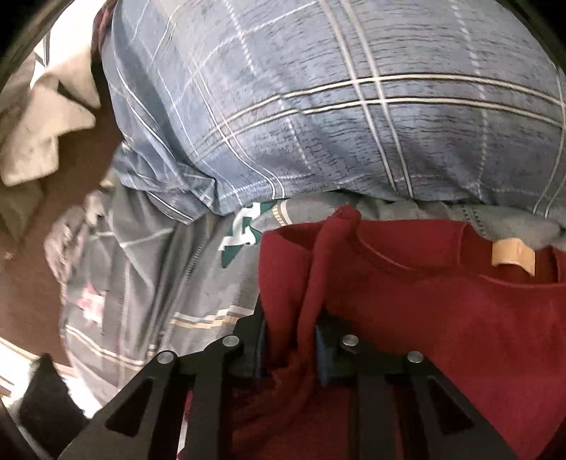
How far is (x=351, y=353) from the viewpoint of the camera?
0.073 metres

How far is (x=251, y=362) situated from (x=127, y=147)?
15.32 inches

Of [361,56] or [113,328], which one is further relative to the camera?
[113,328]

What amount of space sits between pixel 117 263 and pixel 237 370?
0.380 m

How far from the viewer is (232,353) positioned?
7.5cm

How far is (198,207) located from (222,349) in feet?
1.024

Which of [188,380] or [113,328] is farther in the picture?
[113,328]

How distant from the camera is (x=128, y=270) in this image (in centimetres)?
30.6

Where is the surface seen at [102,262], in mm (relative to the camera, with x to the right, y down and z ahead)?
(-362, 47, 311)

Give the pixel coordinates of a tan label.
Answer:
(513, 257)

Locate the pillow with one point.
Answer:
(354, 106)

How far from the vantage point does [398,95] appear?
0.100 metres

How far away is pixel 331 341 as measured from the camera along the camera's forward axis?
0.262 ft

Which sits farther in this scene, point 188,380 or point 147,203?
point 147,203

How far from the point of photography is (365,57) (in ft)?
0.296

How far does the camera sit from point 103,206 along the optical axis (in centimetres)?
34.0

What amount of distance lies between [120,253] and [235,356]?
0.376m

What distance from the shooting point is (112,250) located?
31.4 centimetres

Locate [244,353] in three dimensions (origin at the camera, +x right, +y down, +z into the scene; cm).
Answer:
(-1.7, 4.6, 7.7)
